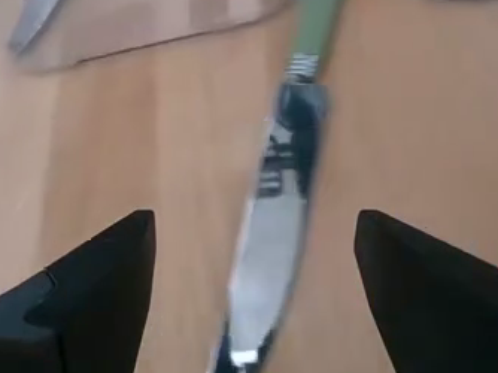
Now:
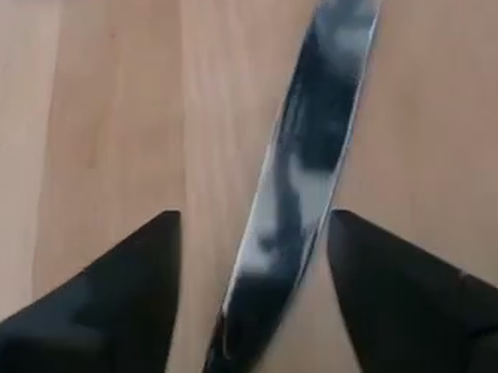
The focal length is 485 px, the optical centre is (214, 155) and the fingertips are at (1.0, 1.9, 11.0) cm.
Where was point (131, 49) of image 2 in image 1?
[115, 130]
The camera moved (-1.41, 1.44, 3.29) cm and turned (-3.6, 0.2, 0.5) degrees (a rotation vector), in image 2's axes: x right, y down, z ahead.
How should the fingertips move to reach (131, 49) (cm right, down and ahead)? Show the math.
Same point in image 1: (115, 130)
Lens distortion: small
Without the rotation = (115, 130) rotated by (3.6, -0.2, -0.5) degrees = (112, 100)
Disparity in y = 100 − 49 = 51 px
Pixels from centre = 100 − 155 = -55 px
Depth = (focal length × move down − pixels from centre × move ahead) ÷ disparity = (485 × 1.44 − (-55) × 3.29) ÷ 51 = (698.4 − (-180.95)) ÷ 51 = 879.35 ÷ 51 = 17.2 cm
Right of the camera = (x − centre x) × depth ÷ focal length = (131 − 214) × 17.2 ÷ 485 = -2.9 cm
Down from the camera = (y − centre y) × depth ÷ focal length = (49 − 155) × 17.2 ÷ 485 = -3.8 cm
Offset = (right, down, depth) − fingertips = (-2.9, -3.8, 17.2) − (1.0, 1.9, 11.0) = (-3.9, -5.7, 6.2) cm
If I closed now, would that point be between the fingertips? no
